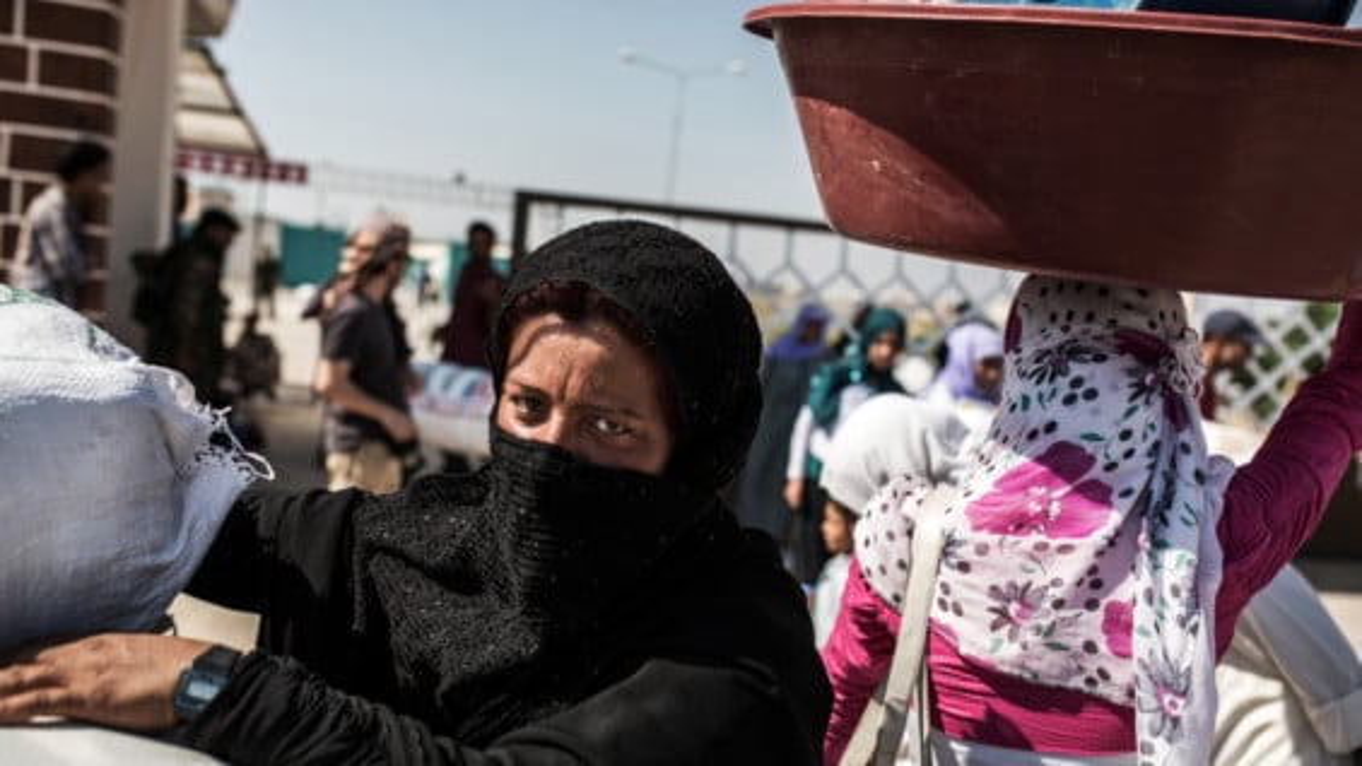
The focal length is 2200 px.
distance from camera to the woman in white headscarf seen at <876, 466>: 4.8 m
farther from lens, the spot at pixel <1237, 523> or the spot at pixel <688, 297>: the spot at pixel <1237, 523>
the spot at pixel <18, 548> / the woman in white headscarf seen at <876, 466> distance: 2.3 m
